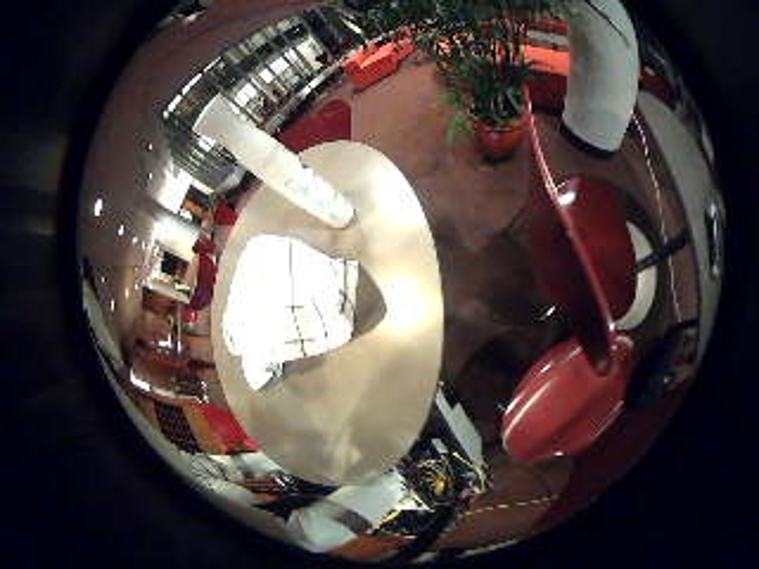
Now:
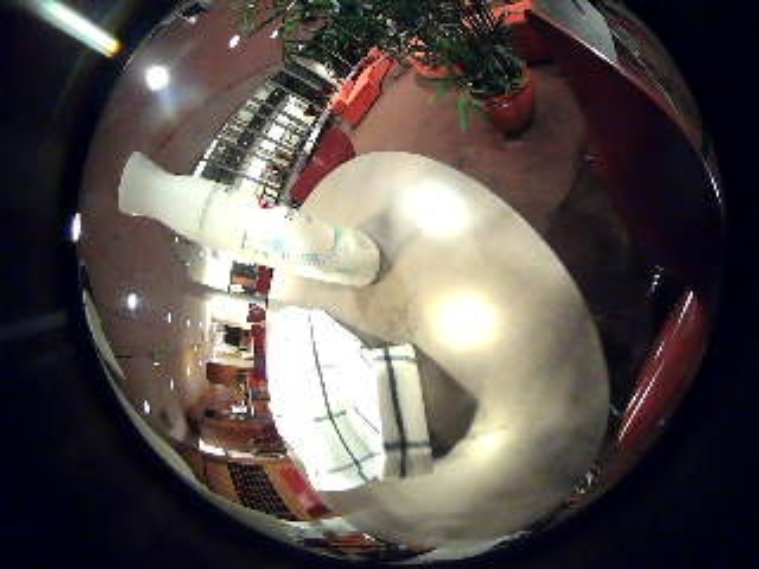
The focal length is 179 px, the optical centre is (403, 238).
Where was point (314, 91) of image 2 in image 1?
[335, 41]
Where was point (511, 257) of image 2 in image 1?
[415, 232]
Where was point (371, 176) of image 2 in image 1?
[362, 163]
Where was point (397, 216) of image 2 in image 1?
[372, 195]
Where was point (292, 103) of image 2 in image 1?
[309, 43]
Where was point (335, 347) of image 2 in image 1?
[307, 258]
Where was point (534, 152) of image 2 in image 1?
[500, 183]
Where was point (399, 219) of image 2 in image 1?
[373, 197]
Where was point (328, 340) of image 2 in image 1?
[303, 254]
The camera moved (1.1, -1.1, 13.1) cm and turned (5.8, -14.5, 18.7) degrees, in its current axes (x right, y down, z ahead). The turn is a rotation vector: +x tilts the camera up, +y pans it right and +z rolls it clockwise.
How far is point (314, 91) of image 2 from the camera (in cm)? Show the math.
Same point in image 1: (335, 41)
Lens distortion: too large to triangulate
Depth: about 426.9 cm
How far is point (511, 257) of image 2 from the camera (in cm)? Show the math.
Same point in image 1: (415, 232)
Lens distortion: too large to triangulate
Depth: about 9.5 cm
